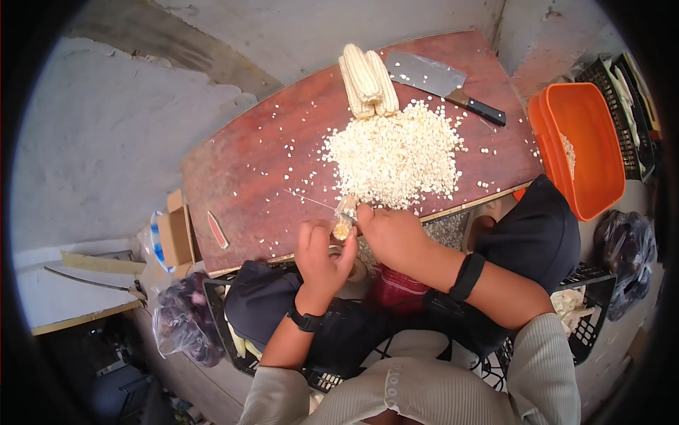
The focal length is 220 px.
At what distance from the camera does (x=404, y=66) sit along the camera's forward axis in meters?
0.38

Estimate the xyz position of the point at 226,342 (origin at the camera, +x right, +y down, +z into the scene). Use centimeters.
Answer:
(-46.7, 53.0, 68.4)

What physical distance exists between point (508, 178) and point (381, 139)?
0.29 m

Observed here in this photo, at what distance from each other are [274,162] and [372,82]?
0.930 feet

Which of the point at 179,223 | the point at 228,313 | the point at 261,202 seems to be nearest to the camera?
the point at 228,313

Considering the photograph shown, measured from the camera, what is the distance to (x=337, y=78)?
0.42 meters

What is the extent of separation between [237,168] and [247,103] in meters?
0.18

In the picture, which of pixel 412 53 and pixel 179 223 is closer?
pixel 412 53

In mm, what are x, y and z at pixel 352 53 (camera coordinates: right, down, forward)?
(25, -312, 335)

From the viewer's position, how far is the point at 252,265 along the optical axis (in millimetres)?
475

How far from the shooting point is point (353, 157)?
1.372 ft

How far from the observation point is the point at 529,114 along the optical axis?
30.5 cm

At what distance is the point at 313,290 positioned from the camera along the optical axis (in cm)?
29.0

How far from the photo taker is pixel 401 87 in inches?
15.31

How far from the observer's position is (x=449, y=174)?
383mm

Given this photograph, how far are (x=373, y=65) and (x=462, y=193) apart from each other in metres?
0.32

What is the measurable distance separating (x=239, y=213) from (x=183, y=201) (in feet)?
1.60

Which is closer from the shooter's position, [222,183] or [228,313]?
[228,313]

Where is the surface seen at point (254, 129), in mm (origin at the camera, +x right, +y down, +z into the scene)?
(-213, -214, 487)

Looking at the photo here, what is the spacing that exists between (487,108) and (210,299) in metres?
1.02

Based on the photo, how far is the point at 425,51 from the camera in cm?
36.2

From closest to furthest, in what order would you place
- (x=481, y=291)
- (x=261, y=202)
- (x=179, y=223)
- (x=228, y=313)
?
1. (x=481, y=291)
2. (x=228, y=313)
3. (x=261, y=202)
4. (x=179, y=223)
